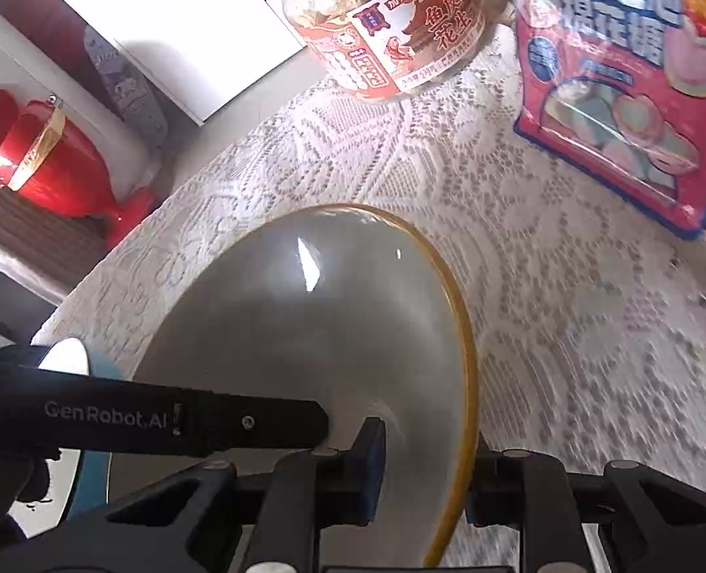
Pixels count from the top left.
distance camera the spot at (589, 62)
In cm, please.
18.0cm
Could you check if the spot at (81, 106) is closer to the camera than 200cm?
Yes
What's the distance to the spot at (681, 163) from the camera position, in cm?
16.0cm
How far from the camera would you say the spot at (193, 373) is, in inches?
6.5in
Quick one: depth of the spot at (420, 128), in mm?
296mm
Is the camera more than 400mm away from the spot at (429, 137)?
No
